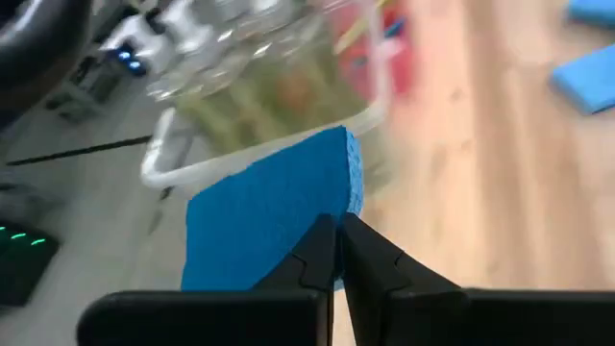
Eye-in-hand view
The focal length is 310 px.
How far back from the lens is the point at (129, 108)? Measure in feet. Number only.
9.6

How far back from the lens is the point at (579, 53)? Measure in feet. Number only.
1.1

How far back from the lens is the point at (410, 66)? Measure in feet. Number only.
1.3

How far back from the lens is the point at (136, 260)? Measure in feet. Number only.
6.0

